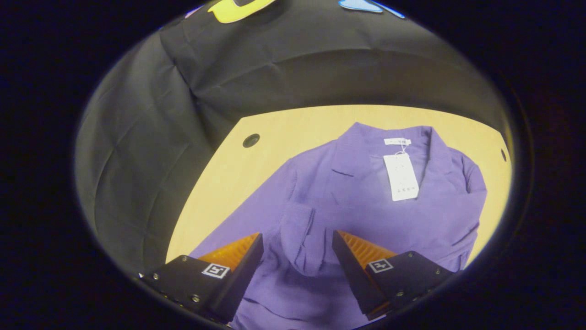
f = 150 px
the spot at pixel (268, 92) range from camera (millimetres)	473
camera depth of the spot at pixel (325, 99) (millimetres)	428
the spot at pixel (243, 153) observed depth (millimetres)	392
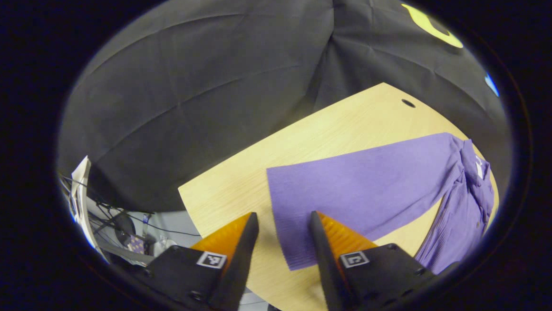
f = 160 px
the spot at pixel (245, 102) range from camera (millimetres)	696
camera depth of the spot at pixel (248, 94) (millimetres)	680
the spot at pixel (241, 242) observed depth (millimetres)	88
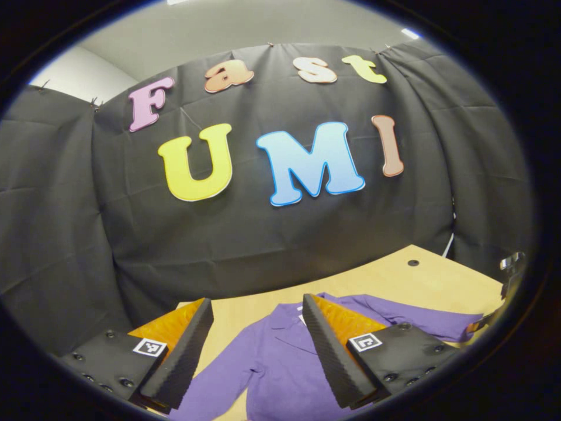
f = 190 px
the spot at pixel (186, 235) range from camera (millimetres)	716
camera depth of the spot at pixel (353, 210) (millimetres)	736
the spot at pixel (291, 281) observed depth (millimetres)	738
